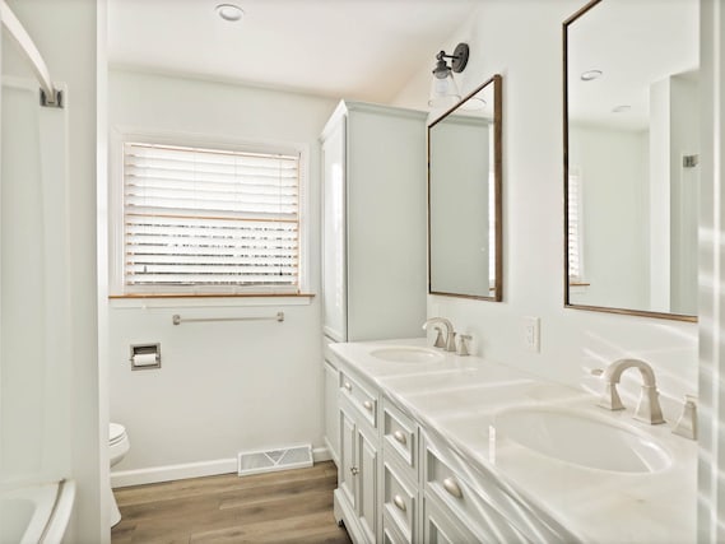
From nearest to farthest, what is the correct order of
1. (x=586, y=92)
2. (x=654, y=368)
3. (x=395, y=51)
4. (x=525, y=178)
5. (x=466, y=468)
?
(x=466, y=468)
(x=654, y=368)
(x=586, y=92)
(x=525, y=178)
(x=395, y=51)

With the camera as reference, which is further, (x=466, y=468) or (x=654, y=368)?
(x=654, y=368)

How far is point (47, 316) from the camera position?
51.5 inches

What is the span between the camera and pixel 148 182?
8.38ft

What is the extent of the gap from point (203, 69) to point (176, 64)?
143 mm

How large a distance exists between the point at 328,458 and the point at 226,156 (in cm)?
209

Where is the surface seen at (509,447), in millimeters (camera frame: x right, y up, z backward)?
(317, -381, -902)

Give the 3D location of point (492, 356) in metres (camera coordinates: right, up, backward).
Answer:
(0.56, -0.36, -1.79)

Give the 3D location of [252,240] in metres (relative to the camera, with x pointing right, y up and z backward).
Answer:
(-0.72, 0.21, -2.74)

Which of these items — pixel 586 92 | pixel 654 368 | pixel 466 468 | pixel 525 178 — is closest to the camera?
pixel 466 468

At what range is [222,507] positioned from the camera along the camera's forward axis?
223 cm

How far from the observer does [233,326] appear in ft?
8.74

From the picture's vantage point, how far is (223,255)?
8.78ft

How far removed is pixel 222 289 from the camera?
267 centimetres

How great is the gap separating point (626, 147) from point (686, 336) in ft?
1.85

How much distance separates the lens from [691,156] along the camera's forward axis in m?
1.03

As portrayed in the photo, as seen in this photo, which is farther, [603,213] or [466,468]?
[603,213]

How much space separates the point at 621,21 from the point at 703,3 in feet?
2.75

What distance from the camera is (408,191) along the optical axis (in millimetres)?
2424

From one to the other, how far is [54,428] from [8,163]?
818 millimetres

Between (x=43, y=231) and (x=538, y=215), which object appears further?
(x=538, y=215)

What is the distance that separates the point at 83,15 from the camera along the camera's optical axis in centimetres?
133

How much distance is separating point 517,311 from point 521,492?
1003mm
